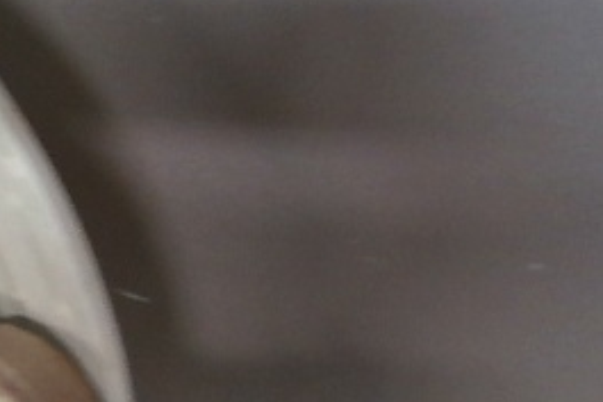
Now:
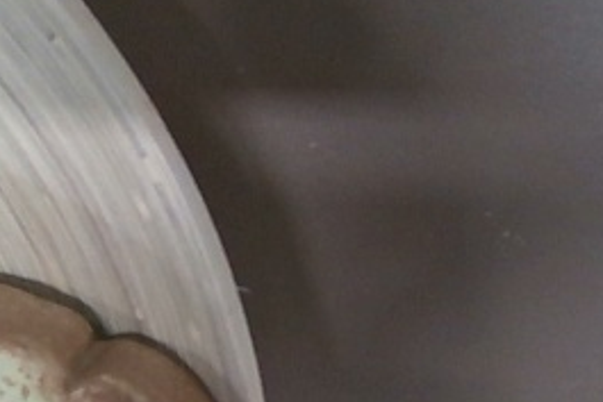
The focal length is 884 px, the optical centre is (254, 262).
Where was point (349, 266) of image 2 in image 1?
[235, 283]
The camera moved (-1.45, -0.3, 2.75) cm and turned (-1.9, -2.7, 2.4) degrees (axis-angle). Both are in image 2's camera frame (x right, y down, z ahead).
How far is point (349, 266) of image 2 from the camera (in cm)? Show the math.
In image 1: (235, 283)
Lens distortion: small
Without the rotation = (235, 283) rotated by (1.9, 2.7, -2.4) degrees = (277, 254)
Parallax in x = 277 - 349 = -72 px
Pixels from centre = 277 - 254 = 23 px
Depth = (focal length * move right - pixels from centre * move ahead) / parallax = (884 * (-1.45) - 23 * 2.75) / (-72) = (-1281.8 - 63.25) / (-72) = -1345.05 / (-72) = 18.7 cm
